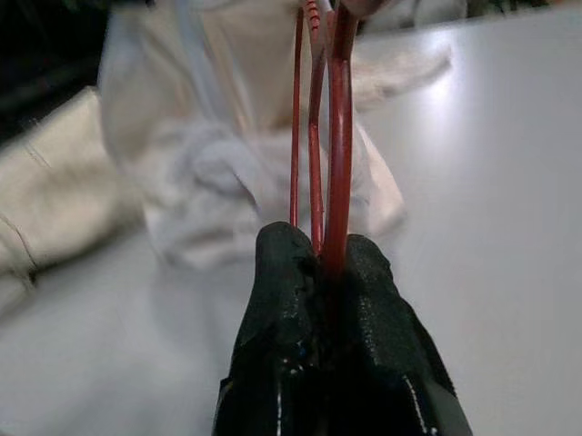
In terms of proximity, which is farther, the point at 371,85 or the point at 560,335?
the point at 371,85

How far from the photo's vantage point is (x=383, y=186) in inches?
11.35

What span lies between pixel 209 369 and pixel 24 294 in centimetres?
17.1

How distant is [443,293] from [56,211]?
0.297 m

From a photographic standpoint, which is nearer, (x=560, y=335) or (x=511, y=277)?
(x=560, y=335)

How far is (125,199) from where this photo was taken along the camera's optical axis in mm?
300

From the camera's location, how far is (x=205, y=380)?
7.49 inches

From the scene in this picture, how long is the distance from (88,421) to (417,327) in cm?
19.6

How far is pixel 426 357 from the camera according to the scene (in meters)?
0.061

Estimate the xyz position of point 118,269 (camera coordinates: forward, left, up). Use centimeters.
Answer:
(28.2, 14.0, -4.4)

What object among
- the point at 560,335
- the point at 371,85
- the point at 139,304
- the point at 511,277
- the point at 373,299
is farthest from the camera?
the point at 371,85

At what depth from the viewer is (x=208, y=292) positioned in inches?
9.50

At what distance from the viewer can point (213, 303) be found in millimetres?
232

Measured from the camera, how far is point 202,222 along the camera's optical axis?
0.262 metres

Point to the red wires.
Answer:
(339, 135)

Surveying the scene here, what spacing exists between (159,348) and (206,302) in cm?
3.9

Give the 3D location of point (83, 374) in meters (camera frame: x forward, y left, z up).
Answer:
(0.210, 0.126, -0.094)

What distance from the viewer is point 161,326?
22.7cm
